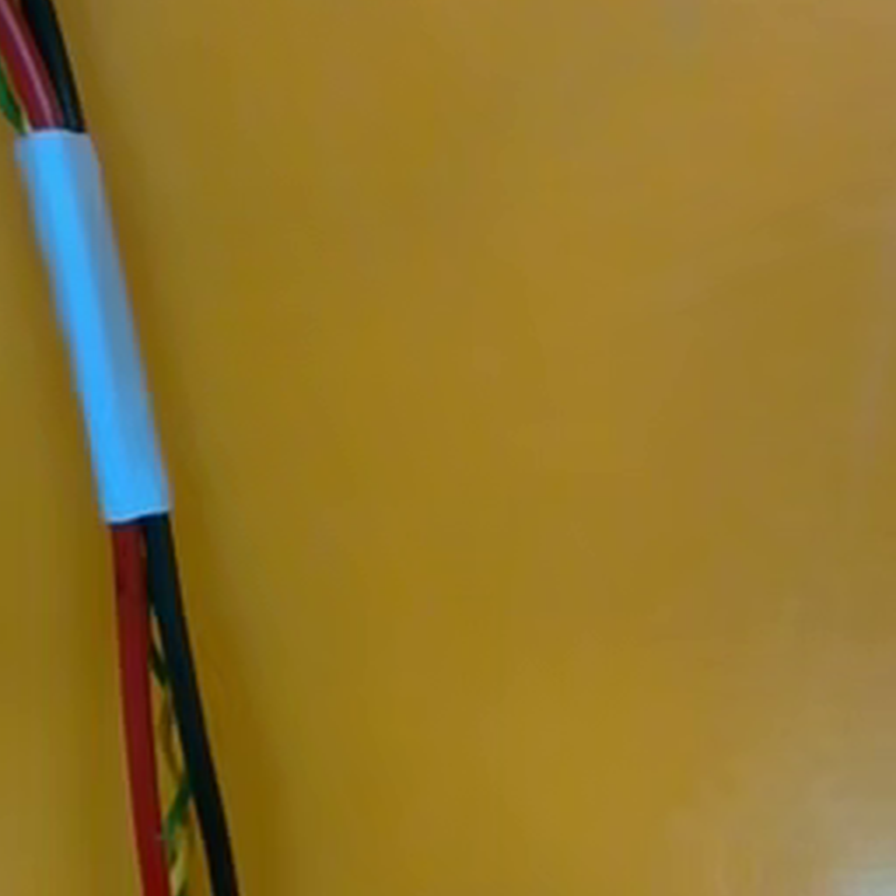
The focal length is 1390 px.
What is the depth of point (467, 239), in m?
0.088
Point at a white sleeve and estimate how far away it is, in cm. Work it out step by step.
Pixel: (103, 341)
Opposite edges: (51, 130), (141, 519)
Size in the image = √((141 − 51)² + (519 − 130)²) = 399 px
Actual size ≈ 2.5 cm
Distance from the camera = focal length × actual size / size in the image = 1390 × 2.5 / 399 = 8.7 cm
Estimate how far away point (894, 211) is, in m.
0.089
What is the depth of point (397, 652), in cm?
9.9
